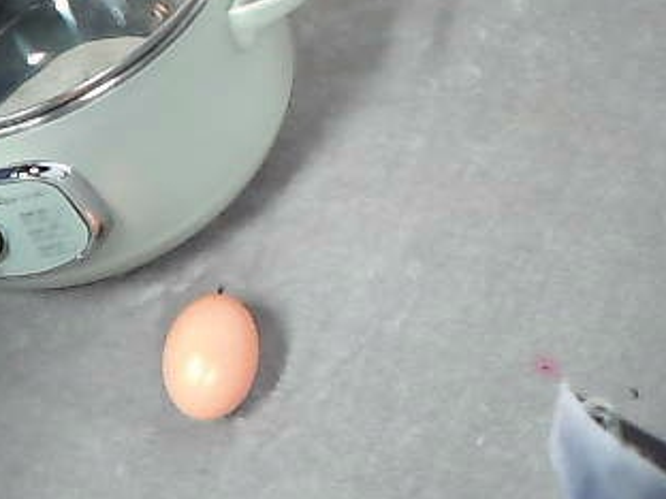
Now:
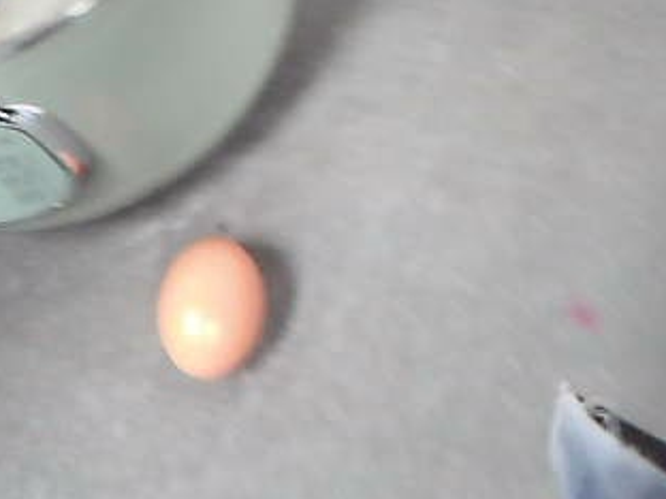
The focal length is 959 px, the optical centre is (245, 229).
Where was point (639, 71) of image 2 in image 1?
[590, 161]
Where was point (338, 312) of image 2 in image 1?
[326, 365]
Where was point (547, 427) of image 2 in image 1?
[516, 466]
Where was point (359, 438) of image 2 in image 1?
[346, 477]
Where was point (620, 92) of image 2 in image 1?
[574, 179]
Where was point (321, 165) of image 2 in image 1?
[311, 236]
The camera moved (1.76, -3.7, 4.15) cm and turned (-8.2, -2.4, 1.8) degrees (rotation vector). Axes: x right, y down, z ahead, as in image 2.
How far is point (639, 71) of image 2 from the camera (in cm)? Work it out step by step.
Match in image 1: (590, 161)
Lens distortion: small
Without the rotation = (590, 161) rotated by (8.2, 2.4, -1.8) degrees = (640, 6)
Disparity in y = 6 − 71 = -65 px
Pixels from centre = 6 − 229 = -223 px
Depth = (focal length × move down − pixels from centre × move ahead) ÷ disparity = (959 × (-3.7) − (-223) × 4.15) ÷ (-65) = (-3548.3 − (-925.45)) ÷ (-65) = -2622.85 ÷ (-65) = 40.4 cm
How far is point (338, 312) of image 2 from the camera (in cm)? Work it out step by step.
Match in image 1: (326, 365)
Lens distortion: small
Without the rotation = (326, 365) rotated by (8.2, 2.4, -1.8) degrees = (368, 224)
Disparity in y = 224 − 312 = -88 px
Pixels from centre = 224 − 229 = -5 px
Depth = (focal length × move down − pixels from centre × move ahead) ÷ disparity = (959 × (-3.7) − (-5) × 4.15) ÷ (-88) = (-3548.3 − (-20.75)) ÷ (-88) = -3527.55 ÷ (-88) = 40.1 cm
